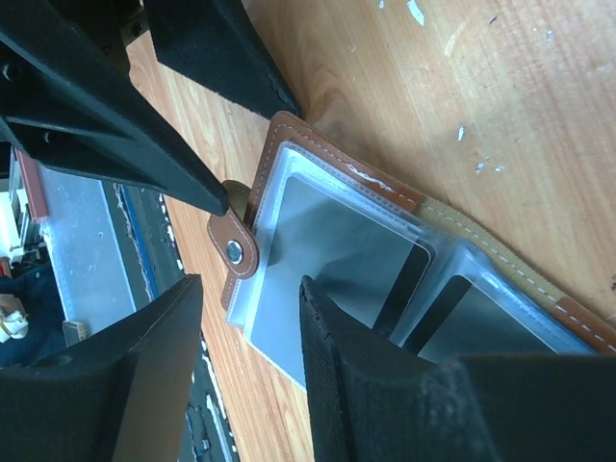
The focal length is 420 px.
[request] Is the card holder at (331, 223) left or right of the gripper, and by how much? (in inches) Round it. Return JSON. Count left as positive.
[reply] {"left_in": -1}
